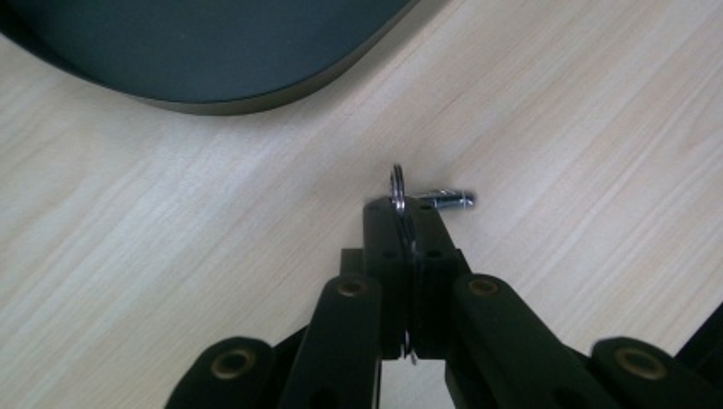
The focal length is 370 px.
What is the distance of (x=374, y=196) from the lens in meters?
0.148

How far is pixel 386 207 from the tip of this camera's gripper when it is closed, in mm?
13

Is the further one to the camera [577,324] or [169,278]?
[577,324]

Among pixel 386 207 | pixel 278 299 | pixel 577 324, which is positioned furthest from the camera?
pixel 577 324

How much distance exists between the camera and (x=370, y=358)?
0.056 metres

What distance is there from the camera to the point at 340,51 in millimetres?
142

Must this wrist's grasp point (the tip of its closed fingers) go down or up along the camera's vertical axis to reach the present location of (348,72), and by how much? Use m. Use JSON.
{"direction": "up", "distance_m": 0.058}

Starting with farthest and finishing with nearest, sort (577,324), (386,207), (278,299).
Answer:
(577,324), (278,299), (386,207)

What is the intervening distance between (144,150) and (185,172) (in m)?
0.016

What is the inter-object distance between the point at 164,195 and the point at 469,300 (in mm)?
116

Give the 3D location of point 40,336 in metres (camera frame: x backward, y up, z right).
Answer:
(-0.133, -0.048, -0.116)

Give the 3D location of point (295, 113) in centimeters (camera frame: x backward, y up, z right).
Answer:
(-14.0, 3.5, -2.5)

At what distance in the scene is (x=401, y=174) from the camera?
0.144m

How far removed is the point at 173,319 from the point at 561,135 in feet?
0.577

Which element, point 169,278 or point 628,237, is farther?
point 628,237

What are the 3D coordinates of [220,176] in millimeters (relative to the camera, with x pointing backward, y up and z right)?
(-138, 11, -53)

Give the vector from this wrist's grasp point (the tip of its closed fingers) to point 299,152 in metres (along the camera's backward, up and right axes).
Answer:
(-0.028, 0.027, -0.033)

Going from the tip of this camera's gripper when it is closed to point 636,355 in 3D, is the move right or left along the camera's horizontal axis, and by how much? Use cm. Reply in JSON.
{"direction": "right", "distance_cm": 3.2}

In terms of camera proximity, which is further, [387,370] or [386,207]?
[387,370]

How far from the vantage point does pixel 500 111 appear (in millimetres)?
154

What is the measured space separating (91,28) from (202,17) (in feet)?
0.120

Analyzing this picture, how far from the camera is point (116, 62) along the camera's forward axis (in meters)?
0.128

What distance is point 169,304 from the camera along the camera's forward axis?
139 millimetres

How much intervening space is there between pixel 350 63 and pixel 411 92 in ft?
0.091

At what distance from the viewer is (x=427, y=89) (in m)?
0.148

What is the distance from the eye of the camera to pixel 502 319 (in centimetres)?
6.3

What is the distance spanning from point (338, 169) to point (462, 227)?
5.8 centimetres
